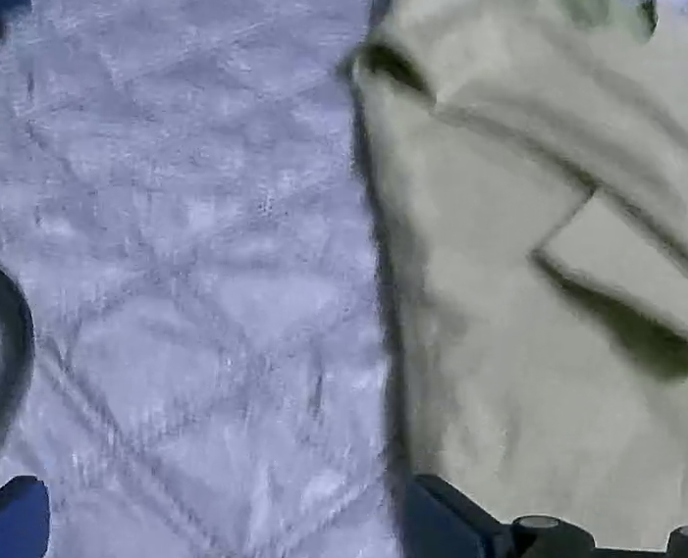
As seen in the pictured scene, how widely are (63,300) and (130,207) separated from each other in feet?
0.153

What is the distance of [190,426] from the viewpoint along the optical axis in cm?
19.7

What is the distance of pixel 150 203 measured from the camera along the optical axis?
0.824 ft

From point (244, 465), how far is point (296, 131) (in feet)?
0.494

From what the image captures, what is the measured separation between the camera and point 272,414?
8.07 inches

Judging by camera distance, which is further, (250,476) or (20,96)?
(20,96)

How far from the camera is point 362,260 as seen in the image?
0.252m

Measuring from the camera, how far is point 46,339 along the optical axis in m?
0.206

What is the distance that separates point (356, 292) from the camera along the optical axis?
24.1cm

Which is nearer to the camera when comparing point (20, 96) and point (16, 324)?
point (16, 324)

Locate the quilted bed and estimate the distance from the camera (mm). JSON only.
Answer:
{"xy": [155, 124], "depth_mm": 282}

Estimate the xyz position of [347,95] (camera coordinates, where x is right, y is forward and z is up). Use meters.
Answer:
(0.003, 0.320, 0.081)

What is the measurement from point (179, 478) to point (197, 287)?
6.7 centimetres

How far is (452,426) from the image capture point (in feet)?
0.689

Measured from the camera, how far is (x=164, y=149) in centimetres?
27.2

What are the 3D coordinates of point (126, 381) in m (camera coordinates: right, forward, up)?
(-0.062, 0.202, -0.029)
